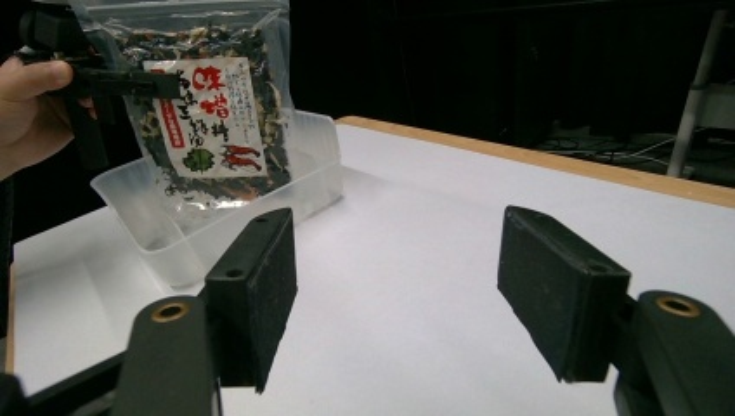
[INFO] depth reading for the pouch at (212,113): 374 millimetres
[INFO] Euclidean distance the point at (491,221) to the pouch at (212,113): 293 millimetres
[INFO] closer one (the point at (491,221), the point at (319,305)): The point at (319,305)
